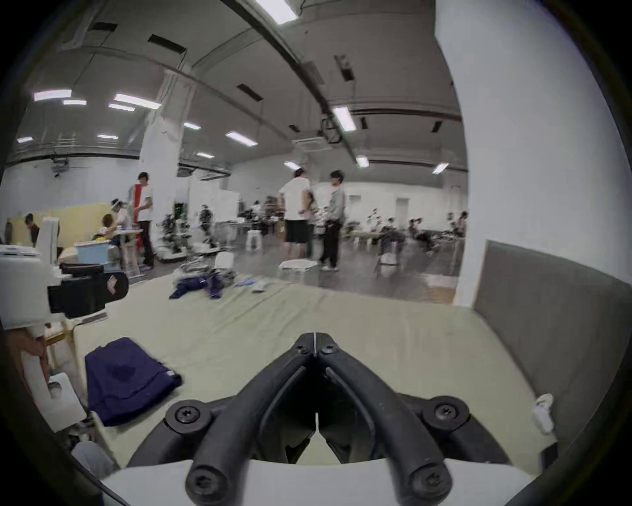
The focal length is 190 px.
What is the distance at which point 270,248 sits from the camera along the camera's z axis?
5.439 m

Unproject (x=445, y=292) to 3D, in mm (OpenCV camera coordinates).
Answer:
(1876, 566, 2275)

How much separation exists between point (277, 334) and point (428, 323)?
62.8 centimetres

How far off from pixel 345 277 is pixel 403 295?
3.378ft

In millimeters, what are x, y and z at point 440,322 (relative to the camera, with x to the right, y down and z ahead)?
(559, 307, 689)

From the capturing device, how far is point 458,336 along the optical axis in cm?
55.7

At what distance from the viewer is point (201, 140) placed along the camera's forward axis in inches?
295.86

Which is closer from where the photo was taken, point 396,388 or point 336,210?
point 396,388

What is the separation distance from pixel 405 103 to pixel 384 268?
593.5 centimetres

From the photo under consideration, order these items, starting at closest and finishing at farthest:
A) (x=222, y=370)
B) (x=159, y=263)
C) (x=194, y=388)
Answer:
(x=194, y=388) < (x=222, y=370) < (x=159, y=263)

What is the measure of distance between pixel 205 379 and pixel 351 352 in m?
0.431

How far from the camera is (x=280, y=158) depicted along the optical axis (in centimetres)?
953.1

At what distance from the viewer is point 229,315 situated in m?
0.702

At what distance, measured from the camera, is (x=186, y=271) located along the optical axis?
3.247 ft

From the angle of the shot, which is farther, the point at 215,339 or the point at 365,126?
the point at 365,126

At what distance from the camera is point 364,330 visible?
660 mm

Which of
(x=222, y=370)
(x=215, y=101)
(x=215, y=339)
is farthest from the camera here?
(x=215, y=101)

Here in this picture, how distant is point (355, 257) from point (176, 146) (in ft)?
17.854

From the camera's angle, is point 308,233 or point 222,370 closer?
point 222,370

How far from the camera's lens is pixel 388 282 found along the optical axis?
282.4 centimetres

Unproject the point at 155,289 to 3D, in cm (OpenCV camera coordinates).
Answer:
(-94.6, 21.0, 82.9)

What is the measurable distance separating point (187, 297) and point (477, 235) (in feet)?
5.964

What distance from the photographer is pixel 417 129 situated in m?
6.351
